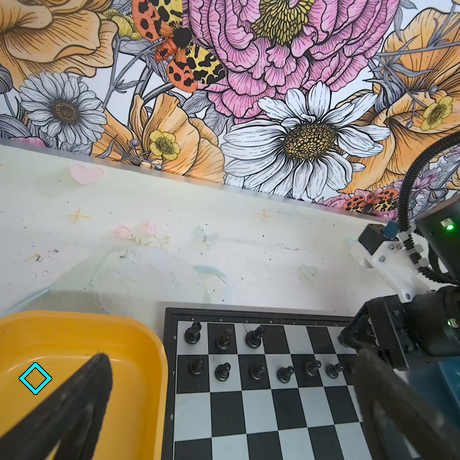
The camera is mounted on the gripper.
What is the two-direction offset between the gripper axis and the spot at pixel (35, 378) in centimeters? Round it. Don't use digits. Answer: left nineteen centimetres, down fifteen centimetres
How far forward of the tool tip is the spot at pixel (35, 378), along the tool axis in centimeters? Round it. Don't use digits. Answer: ten centimetres
